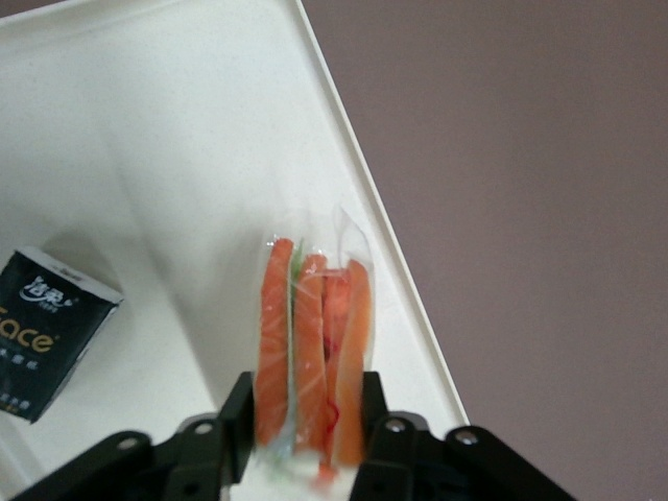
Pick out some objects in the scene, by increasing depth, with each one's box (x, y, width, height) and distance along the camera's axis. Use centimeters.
1. black tissue pack: [0, 247, 122, 176], 20.2 cm
2. white plastic tray: [0, 0, 467, 499], 23.6 cm

